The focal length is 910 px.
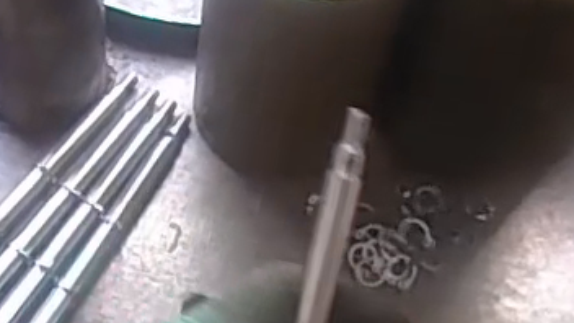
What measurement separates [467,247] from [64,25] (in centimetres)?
22.3

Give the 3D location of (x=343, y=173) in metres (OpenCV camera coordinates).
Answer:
(0.019, 0.004, 0.324)

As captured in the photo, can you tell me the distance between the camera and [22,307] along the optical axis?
397 millimetres

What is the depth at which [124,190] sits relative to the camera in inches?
17.27

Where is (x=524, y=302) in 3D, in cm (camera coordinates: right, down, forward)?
(10.6, 6.4, 44.5)

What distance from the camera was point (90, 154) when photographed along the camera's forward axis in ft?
1.469

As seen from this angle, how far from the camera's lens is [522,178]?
1.586ft

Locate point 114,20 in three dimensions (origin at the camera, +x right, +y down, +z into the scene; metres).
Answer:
(-0.094, -0.078, 0.491)

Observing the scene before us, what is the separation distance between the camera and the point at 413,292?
0.447 m

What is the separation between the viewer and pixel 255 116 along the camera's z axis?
434mm

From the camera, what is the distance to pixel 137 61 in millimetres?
497

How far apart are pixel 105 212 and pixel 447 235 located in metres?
0.169

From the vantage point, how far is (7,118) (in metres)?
0.457

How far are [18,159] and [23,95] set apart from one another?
0.035m

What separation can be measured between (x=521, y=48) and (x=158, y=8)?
18.7 centimetres

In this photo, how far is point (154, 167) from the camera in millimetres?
450
